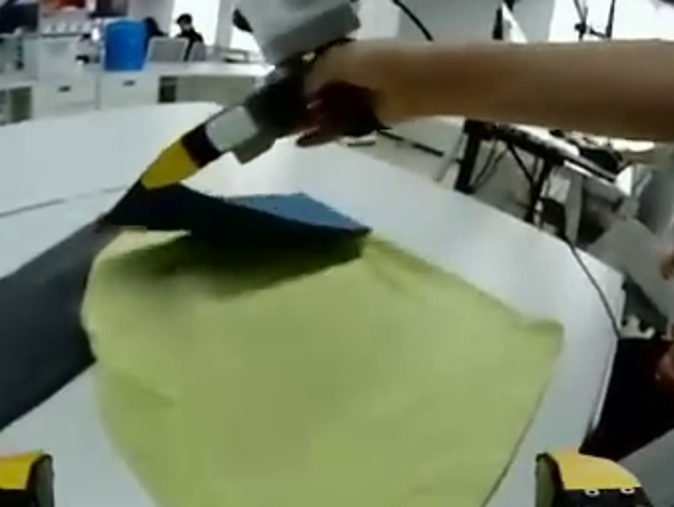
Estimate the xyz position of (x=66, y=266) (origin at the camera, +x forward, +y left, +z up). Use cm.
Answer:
(31.7, 23.5, -0.8)

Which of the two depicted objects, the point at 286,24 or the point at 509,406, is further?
the point at 509,406

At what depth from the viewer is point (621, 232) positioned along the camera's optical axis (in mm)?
1596

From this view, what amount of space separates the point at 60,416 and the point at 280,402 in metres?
0.133

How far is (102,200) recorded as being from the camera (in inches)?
17.96

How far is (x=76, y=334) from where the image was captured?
0.823ft

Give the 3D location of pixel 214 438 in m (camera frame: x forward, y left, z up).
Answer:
(0.208, 0.065, -0.100)

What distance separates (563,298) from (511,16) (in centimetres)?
64.4

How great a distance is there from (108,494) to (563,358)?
1.230ft

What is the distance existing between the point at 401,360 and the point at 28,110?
2.411 meters

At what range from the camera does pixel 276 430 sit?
0.733ft

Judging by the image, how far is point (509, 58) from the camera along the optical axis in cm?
23.4

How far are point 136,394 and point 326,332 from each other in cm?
14.8

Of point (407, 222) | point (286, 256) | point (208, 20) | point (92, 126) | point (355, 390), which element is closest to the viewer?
point (355, 390)

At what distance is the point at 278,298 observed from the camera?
0.342m

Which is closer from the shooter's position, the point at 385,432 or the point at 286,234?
the point at 385,432

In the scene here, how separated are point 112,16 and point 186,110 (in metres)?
4.804

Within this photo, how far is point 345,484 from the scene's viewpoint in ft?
0.658

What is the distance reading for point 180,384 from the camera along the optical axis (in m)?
0.234

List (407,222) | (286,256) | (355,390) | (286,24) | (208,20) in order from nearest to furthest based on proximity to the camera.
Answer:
1. (286,24)
2. (355,390)
3. (286,256)
4. (407,222)
5. (208,20)

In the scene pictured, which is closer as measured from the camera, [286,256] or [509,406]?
[509,406]

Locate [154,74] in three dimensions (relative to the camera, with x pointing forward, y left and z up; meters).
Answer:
(2.253, 1.081, 1.111)

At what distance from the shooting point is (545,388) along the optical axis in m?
0.304
